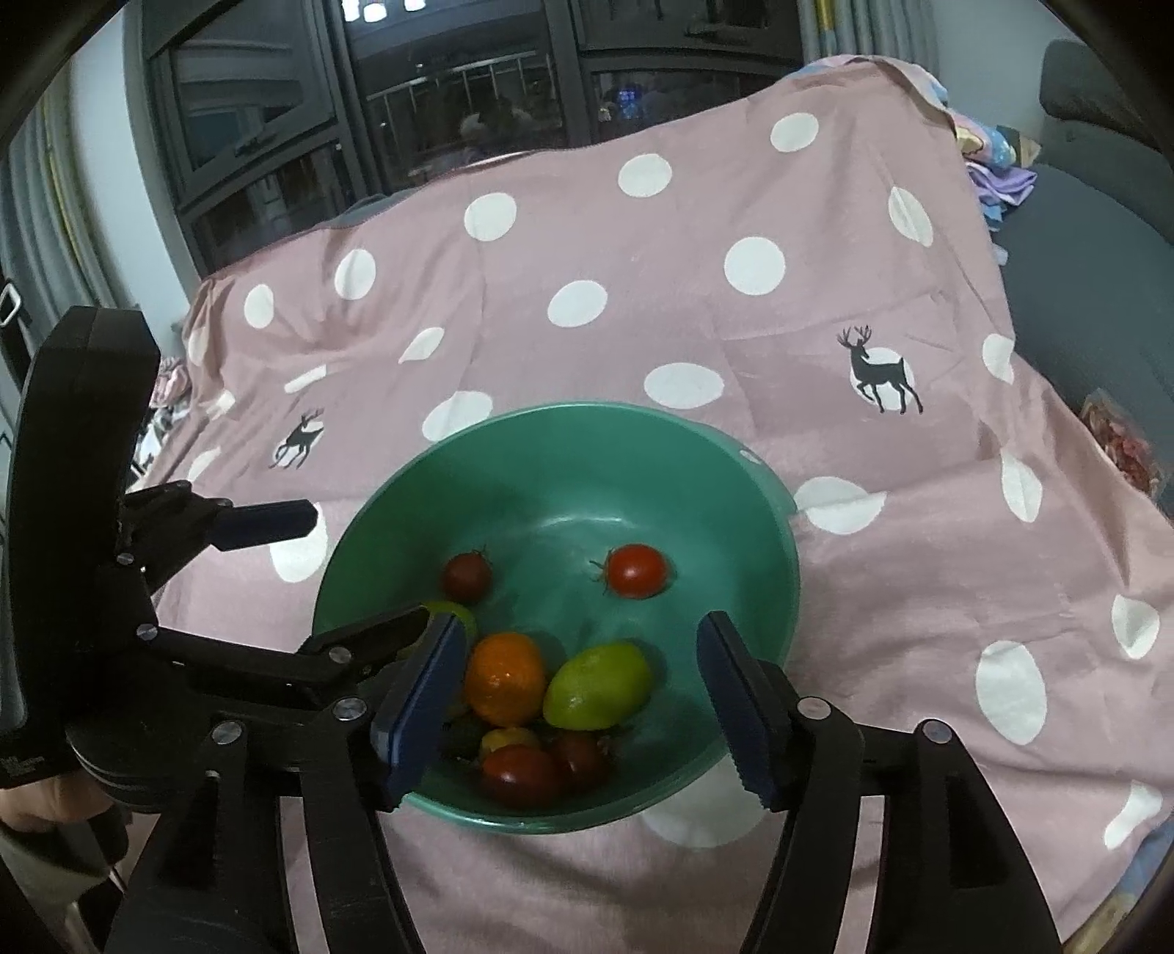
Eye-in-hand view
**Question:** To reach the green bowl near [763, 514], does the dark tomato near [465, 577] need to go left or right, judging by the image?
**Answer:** Right.

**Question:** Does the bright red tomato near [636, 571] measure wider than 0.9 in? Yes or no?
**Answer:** Yes.

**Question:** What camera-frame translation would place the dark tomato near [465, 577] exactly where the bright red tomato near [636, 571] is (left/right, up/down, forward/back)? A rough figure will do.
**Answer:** Right: 4 in, then up: 0 in, then back: 1 in.

